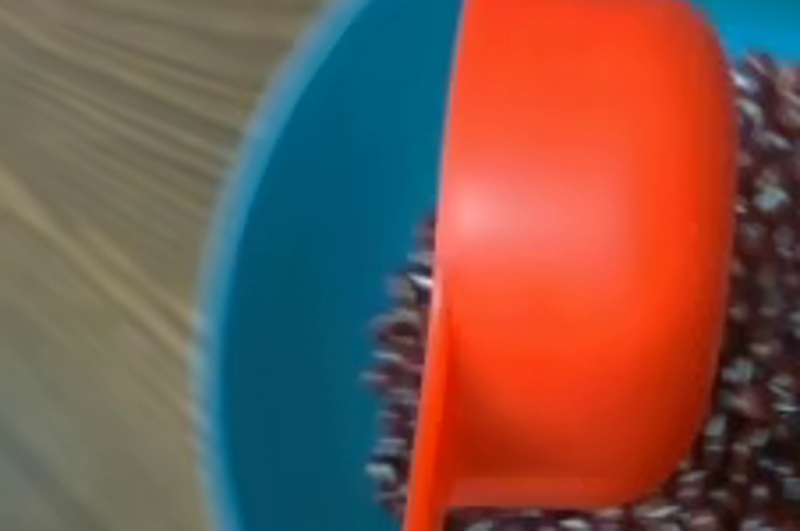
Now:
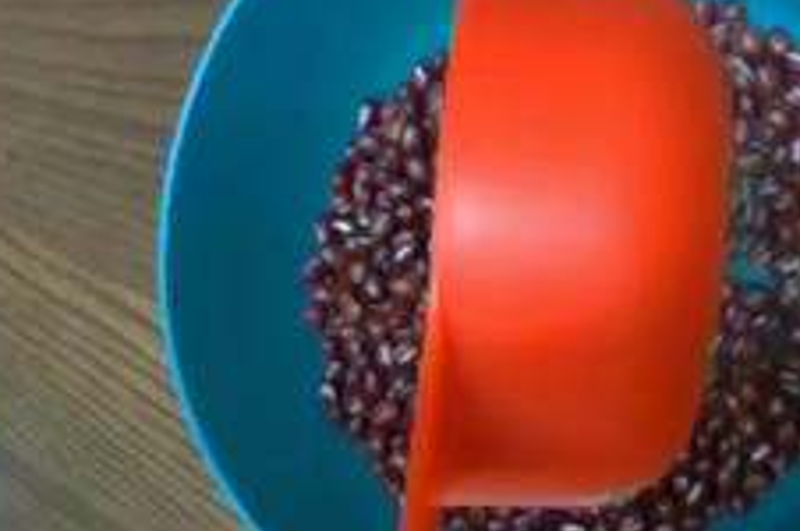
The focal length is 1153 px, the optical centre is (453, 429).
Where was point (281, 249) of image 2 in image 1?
[351, 295]
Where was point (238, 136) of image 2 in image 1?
[322, 166]
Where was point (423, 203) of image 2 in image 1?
hidden
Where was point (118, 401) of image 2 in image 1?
[161, 425]
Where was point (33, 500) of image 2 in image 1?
[57, 515]
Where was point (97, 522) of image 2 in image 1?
out of view
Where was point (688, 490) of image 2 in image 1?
out of view
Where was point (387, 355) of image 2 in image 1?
hidden
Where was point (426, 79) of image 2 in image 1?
hidden
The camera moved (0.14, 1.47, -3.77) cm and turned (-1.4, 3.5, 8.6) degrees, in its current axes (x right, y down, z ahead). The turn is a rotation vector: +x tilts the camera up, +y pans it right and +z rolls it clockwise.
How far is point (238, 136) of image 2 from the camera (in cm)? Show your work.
In image 1: (322, 166)
Lens distortion: small
Without the rotation = (322, 166) rotated by (1.4, -3.5, -8.6) degrees = (209, 162)
Disparity in x = 209 - 238 = -29 px
Pixels from centre = 209 - 453 = -244 px
Depth = (focal length * move right - pixels from centre * move ahead) / disparity = (1153 * 0.14 - (-244) * (-3.77)) / (-29) = (161.42 - 919.88) / (-29) = -758.46 / (-29) = 26.2 cm
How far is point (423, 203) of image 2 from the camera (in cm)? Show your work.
In image 1: hidden, so can't triangulate
Depth by eye: about 27.3 cm
